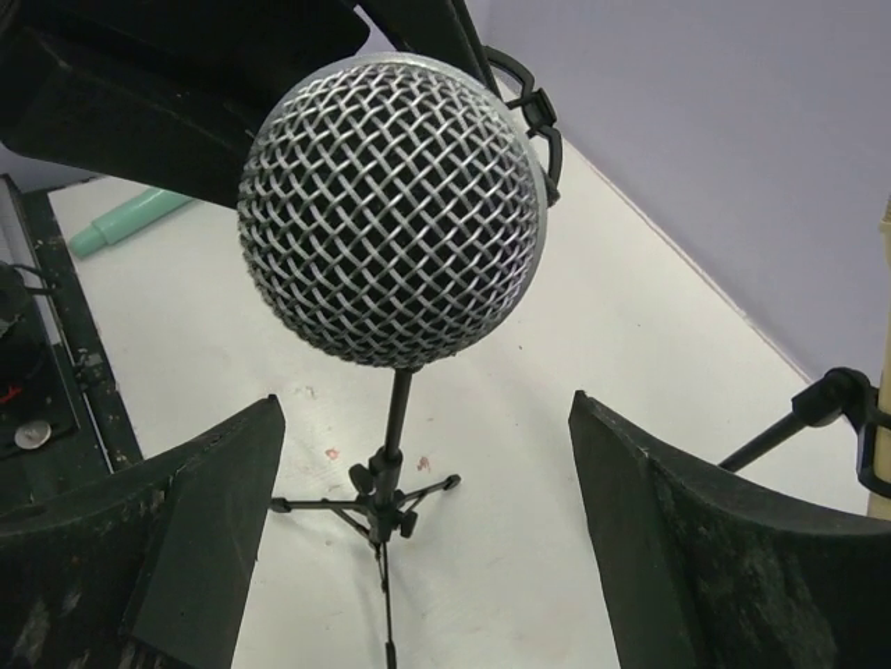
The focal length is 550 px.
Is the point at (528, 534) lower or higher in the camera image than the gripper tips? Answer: lower
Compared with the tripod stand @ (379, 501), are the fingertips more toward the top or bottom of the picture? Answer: top
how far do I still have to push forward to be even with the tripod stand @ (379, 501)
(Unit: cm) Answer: around 8.6 cm
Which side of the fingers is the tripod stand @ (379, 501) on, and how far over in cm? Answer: 4.5 cm left
